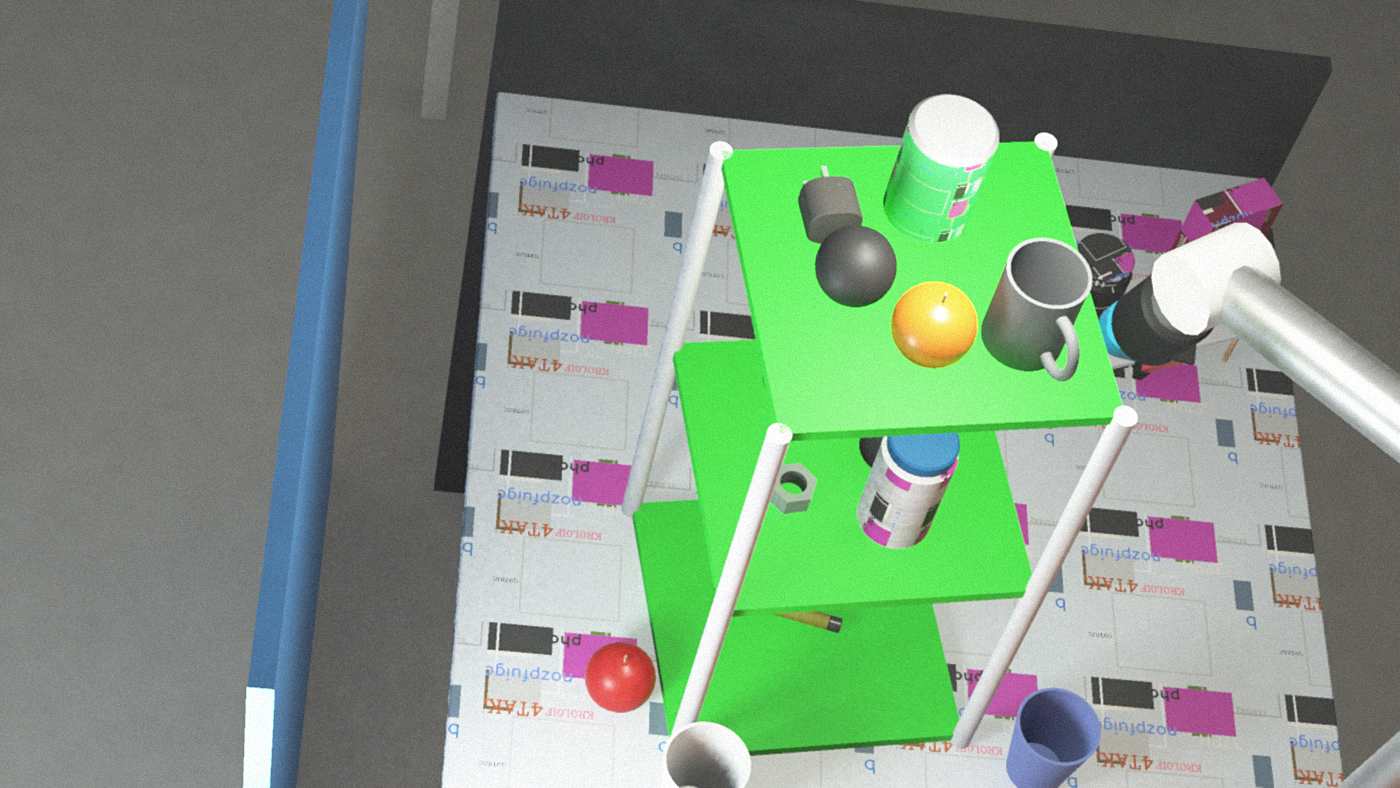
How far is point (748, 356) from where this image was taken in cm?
248.8

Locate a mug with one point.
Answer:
[1038, 308]

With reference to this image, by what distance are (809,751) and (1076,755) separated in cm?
25.6

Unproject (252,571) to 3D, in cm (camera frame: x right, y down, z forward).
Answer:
(-59.2, 23.5, 357.3)

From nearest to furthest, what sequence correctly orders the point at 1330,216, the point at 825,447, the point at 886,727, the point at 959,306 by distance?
the point at 959,306 < the point at 825,447 < the point at 886,727 < the point at 1330,216

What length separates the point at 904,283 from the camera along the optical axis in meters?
2.205

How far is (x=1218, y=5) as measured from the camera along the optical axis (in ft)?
14.569

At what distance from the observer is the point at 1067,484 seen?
9.258ft

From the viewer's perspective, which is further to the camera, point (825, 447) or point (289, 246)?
point (289, 246)

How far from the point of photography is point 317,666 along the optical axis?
11.513 feet

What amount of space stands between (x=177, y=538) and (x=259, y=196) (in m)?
0.588

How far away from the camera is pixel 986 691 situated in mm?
2530

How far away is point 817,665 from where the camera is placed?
264.0 centimetres

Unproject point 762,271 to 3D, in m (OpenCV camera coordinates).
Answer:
(0.051, -0.099, 2.190)

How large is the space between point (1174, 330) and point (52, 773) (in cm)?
168.9

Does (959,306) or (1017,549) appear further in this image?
(1017,549)

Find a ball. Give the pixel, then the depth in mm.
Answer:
[855, 266], 2132 mm

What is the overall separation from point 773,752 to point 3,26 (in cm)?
202.1

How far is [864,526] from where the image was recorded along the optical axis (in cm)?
238.7
